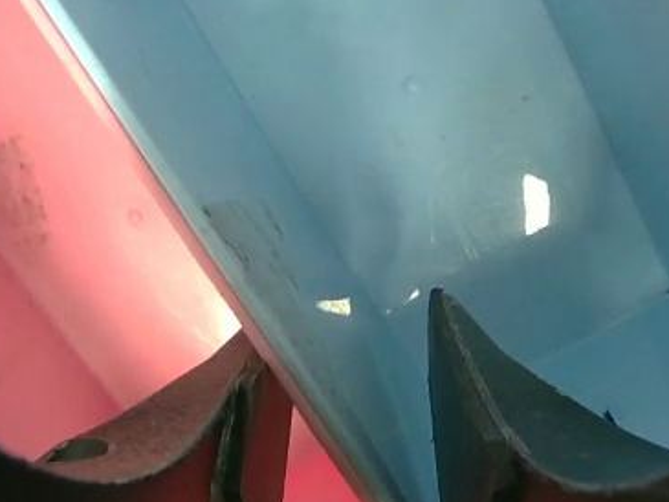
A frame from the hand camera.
Find the depth of the spot at pixel (220,209). No need to be exact.
Somewhere near 12 cm.
i need the depth for the spot at pixel (369,101)
No need to be exact.
The camera is 18 cm from the spot at pixel (369,101).
Could you estimate how much farther the spot at pixel (536,272) is from the camera than the spot at pixel (237,264)? No need to be exact.
Around 8 cm deeper.
Quick one: depth of the spot at pixel (209,451)? No need to be exact.
About 8 cm.
